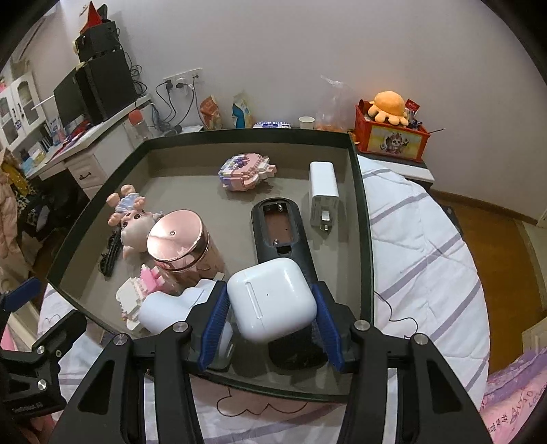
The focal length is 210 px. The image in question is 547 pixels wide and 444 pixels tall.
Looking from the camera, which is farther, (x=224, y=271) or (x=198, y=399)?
(x=224, y=271)

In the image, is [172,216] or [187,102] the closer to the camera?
[172,216]

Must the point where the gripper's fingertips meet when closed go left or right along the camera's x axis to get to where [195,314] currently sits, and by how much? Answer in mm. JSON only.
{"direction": "left", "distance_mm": 34}

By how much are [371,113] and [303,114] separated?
13.79 inches

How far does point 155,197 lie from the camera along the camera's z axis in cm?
24.6

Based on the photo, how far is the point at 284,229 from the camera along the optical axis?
177 millimetres

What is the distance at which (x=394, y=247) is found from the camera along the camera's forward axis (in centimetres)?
17.2

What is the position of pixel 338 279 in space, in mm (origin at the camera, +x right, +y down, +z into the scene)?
(55, 36, 160)

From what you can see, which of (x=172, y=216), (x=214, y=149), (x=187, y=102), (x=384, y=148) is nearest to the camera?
(x=172, y=216)

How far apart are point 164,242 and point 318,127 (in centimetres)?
96.5

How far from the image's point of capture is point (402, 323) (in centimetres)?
13.0

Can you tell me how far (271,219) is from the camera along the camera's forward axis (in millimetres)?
186

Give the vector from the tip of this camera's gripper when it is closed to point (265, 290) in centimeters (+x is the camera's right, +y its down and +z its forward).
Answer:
(-0.3, -0.8, -2.4)

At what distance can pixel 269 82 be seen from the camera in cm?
82.1

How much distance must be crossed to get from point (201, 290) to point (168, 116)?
1.281 metres

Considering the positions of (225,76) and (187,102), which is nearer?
(225,76)

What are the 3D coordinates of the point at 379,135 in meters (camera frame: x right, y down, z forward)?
(0.463, -0.416, 0.732)

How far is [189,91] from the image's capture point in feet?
2.886

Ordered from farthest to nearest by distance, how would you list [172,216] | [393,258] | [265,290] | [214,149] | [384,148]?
[384,148]
[214,149]
[393,258]
[172,216]
[265,290]

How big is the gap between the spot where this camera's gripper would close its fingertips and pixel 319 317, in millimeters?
41

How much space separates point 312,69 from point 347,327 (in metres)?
1.041

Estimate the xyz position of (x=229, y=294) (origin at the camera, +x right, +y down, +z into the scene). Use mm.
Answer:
(-21, 32, 106)

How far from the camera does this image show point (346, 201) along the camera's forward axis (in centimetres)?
20.2

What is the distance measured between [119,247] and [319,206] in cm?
22.1

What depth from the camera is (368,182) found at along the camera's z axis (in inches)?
9.02

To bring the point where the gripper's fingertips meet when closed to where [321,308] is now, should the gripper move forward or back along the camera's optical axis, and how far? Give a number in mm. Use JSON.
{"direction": "back", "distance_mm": 34}

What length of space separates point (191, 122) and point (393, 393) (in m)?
1.322
